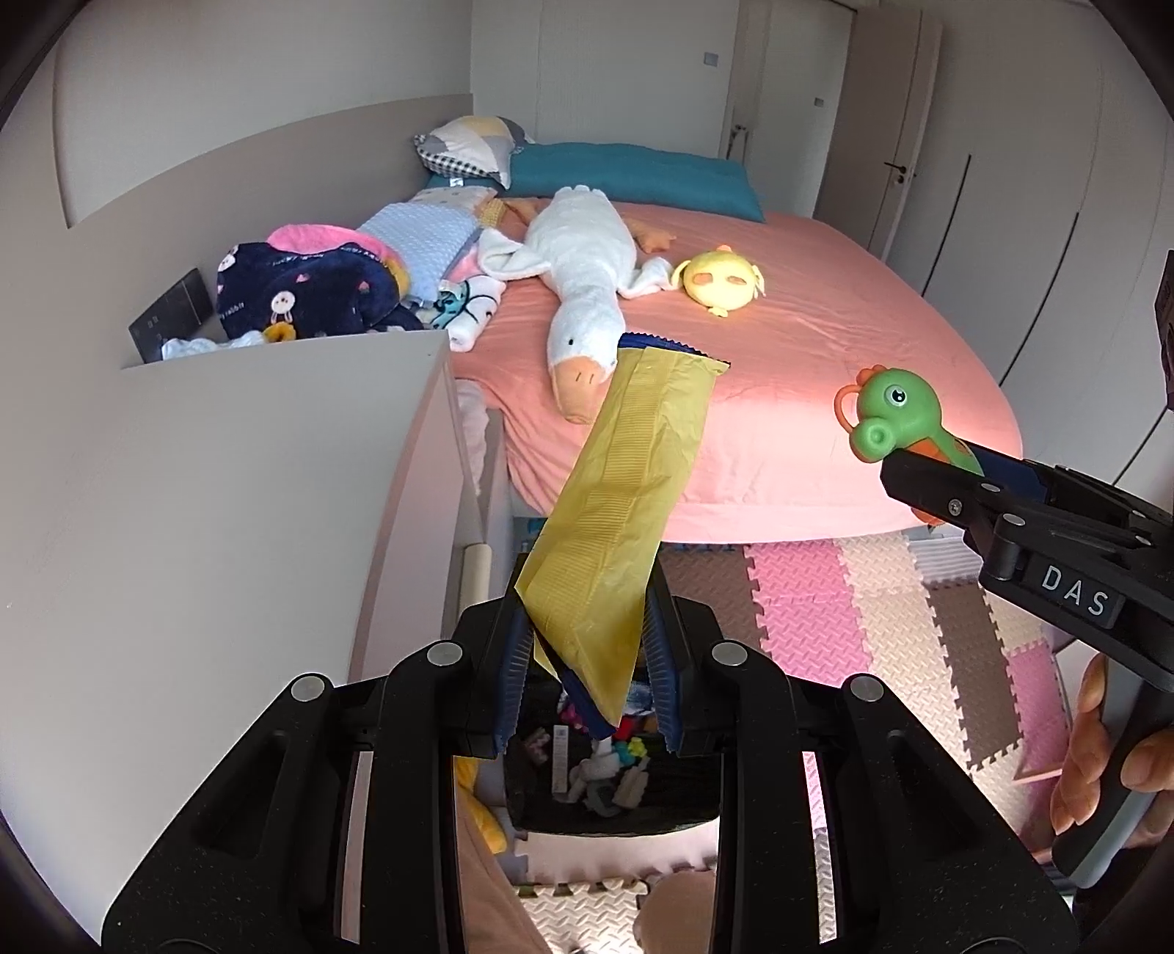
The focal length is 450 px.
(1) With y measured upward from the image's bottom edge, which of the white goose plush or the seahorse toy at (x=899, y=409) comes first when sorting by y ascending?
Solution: The seahorse toy.
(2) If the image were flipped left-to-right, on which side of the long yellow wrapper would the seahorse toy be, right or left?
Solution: Left.
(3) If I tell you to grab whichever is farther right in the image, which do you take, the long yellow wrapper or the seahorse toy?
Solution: The seahorse toy.
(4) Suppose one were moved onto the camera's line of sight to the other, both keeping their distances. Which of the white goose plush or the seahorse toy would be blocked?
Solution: The white goose plush.
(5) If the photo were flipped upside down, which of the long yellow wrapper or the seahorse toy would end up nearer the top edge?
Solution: The long yellow wrapper.
